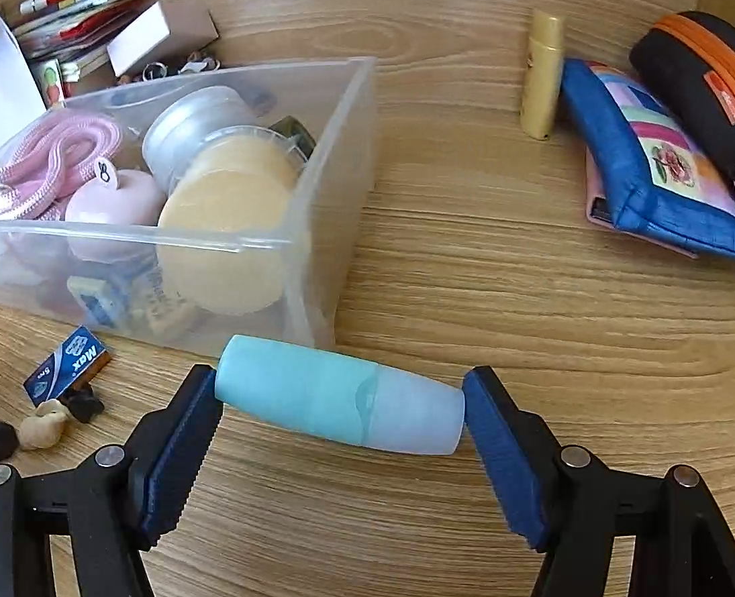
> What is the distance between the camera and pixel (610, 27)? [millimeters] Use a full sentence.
From where the picture was taken, pixel (610, 27) is about 240 mm away.
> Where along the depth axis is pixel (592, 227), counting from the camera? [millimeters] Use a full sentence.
Pixel (592, 227) has a depth from the camera of 221 mm.
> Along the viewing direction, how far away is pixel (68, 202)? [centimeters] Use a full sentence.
The estimated depth of pixel (68, 202) from the camera is 18.7 cm.
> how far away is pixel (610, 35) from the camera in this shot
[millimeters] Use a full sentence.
Pixel (610, 35) has a depth from the camera of 246 mm.
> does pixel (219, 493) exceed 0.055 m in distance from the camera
yes
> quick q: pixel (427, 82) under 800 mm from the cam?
yes
